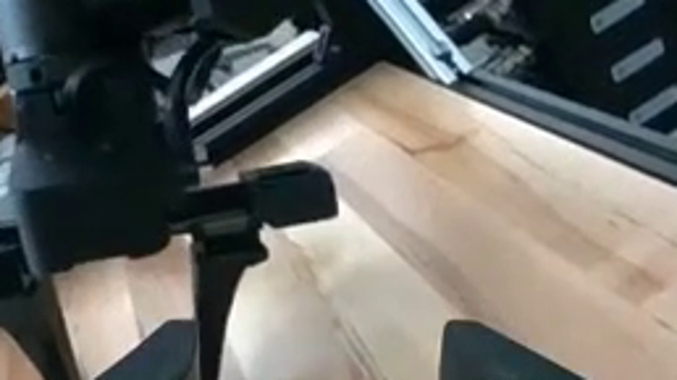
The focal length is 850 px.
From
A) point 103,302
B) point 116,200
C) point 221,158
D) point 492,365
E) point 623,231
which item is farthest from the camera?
point 221,158

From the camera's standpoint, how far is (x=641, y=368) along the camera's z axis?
0.28 metres

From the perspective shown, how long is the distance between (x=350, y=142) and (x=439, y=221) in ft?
0.47

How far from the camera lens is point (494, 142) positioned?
0.45 meters

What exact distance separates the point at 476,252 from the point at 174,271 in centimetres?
20.7

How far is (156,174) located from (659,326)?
18.2cm

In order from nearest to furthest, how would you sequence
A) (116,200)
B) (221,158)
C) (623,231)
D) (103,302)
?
1. (116,200)
2. (623,231)
3. (103,302)
4. (221,158)

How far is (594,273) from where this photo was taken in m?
0.33

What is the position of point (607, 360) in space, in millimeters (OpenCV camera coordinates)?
(87, 56, 285)

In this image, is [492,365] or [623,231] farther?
[623,231]

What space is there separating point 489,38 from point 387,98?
13.8 cm

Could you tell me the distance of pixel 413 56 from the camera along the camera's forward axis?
21.94 inches

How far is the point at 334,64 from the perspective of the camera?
62.1cm

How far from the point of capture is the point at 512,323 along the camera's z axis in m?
0.32

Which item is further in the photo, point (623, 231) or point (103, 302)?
point (103, 302)

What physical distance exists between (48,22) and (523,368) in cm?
25.6

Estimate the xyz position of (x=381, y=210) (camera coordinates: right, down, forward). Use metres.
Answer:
(0.021, 0.011, 0.443)

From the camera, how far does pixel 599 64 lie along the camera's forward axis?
66.6 cm

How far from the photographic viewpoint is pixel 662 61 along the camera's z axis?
2.235 feet

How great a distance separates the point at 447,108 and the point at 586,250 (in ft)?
0.62

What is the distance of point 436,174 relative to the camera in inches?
17.63

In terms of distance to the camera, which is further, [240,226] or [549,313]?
[240,226]

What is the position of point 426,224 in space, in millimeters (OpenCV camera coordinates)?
(41, 17, 411)
